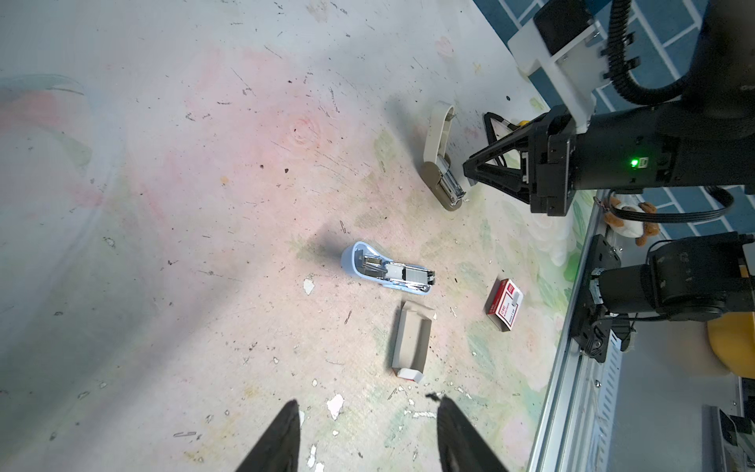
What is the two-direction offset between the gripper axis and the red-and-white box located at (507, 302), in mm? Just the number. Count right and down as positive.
[168, 97]
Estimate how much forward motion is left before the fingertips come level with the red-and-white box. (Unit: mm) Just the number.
195
